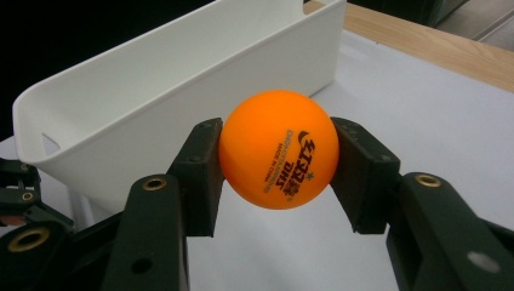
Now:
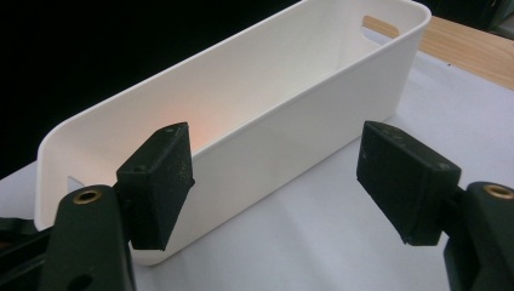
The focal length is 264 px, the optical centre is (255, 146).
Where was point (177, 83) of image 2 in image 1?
[144, 52]
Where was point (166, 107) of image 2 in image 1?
[134, 75]
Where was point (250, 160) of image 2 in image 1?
[211, 108]
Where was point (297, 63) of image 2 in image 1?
[251, 40]
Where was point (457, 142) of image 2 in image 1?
[381, 98]
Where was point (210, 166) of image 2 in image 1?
[177, 109]
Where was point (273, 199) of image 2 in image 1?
hidden
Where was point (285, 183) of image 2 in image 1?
hidden
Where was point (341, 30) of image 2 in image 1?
[286, 12]
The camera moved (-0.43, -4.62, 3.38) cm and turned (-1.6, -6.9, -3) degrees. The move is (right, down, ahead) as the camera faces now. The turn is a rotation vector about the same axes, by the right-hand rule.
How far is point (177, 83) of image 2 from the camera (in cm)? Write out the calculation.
Match in image 1: (144, 52)
Lens distortion: small
Without the rotation = (144, 52) rotated by (1.6, 6.9, 3) degrees = (184, 43)
Parallax in y = 43 − 83 = -40 px
Pixels from centre = 43 − 146 = -103 px
Depth = (focal length × move down − pixels from centre × move ahead) ÷ parallax = (264 × (-4.62) − (-103) × 3.38) ÷ (-40) = (-1219.68 − (-348.14)) ÷ (-40) = -871.54 ÷ (-40) = 21.8 cm
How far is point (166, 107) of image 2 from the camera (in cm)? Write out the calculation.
Match in image 1: (134, 75)
Lens distortion: small
Without the rotation = (134, 75) rotated by (1.6, 6.9, 3) degrees = (174, 65)
Parallax in y = 65 − 107 = -42 px
Pixels from centre = 65 − 146 = -81 px
Depth = (focal length × move down − pixels from centre × move ahead) ÷ parallax = (264 × (-4.62) − (-81) × 3.38) ÷ (-42) = (-1219.68 − (-273.78)) ÷ (-42) = -945.9 ÷ (-42) = 22.5 cm
